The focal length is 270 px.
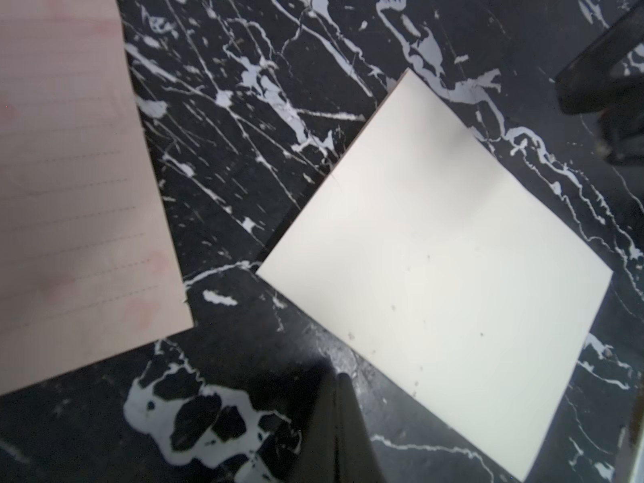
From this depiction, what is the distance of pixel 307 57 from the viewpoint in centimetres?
10.9

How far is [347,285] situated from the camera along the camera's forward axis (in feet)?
0.337

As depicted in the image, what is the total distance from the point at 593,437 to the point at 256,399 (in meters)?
0.167

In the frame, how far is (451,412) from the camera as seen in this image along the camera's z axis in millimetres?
110

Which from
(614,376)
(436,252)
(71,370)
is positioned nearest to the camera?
(71,370)

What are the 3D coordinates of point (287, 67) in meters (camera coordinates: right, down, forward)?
(-0.013, -0.065, 0.107)

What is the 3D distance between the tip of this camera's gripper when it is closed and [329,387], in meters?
0.012

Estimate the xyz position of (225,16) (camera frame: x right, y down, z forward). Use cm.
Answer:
(-3.6, -8.0, 10.3)

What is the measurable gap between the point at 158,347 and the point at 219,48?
10.0 cm

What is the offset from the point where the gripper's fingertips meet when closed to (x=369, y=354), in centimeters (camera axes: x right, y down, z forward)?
(1.3, -0.8, 0.7)

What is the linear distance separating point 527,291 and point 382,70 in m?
0.118

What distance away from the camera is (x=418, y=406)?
107mm

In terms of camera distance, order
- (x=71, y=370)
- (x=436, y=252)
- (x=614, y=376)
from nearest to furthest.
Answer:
1. (x=71, y=370)
2. (x=436, y=252)
3. (x=614, y=376)

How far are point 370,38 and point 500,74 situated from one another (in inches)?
2.99

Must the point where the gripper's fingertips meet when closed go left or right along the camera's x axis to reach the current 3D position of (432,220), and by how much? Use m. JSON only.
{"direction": "right", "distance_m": 0.042}

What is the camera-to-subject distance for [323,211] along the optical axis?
10.4 cm

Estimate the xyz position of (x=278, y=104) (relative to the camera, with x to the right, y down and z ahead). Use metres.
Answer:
(-0.016, -0.050, 0.105)

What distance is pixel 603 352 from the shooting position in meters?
0.136

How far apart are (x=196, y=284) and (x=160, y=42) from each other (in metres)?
0.080

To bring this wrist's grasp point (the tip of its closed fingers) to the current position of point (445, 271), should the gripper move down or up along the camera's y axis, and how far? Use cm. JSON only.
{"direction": "up", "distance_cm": 3.6}

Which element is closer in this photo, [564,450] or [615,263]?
[564,450]

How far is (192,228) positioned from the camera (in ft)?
0.307

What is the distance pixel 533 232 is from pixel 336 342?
0.111 m

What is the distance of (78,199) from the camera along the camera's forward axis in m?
0.084

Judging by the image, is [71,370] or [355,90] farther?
[355,90]

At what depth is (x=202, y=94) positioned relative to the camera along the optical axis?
0.322ft
